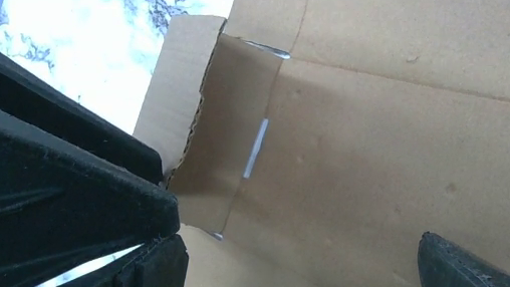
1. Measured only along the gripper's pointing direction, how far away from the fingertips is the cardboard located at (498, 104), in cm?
3.5 cm.
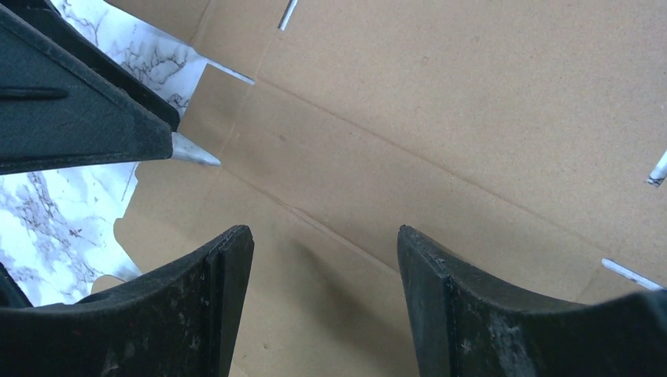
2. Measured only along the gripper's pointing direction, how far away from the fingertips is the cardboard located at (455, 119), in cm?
3.6 cm.
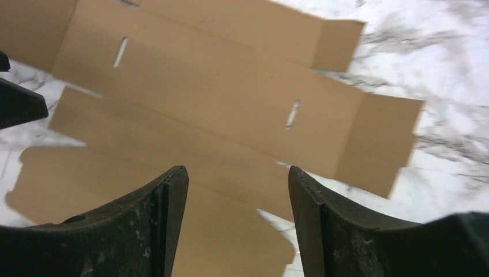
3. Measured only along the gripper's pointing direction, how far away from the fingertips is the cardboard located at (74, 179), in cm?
4.3 cm.
